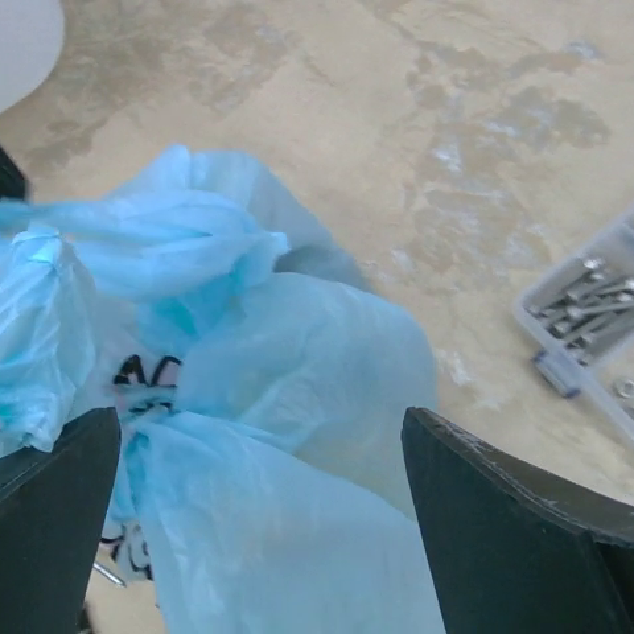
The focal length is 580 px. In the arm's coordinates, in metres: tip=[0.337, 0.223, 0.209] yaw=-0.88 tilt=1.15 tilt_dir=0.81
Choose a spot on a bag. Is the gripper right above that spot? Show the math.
Bag: pixel (260, 494)
Spot straight below the gripper: (306, 451)
Error right in the image ~ -0.014 m
Error up in the image ~ -0.015 m
Image right, in the arm's axes = (cos(yaw), sin(yaw)) = (cos(-0.88), sin(-0.88)) = (0.637, -0.771)
Image up, in the arm's axes = (-sin(yaw), cos(yaw)) = (0.771, 0.637)
Move = error right * image right + error up * image up = -0.014 * (0.637, -0.771) + (-0.015) * (0.771, 0.637) = (-0.020, 0.001) m
New position = tip + move = (0.337, 0.223) + (-0.020, 0.001) = (0.317, 0.224) m
Distance to move = sqrt((-0.020)**2 + 0.001**2) = 0.02002 m
Lined up (within 0.02 m)? 0.02002 >= 0.02, so no
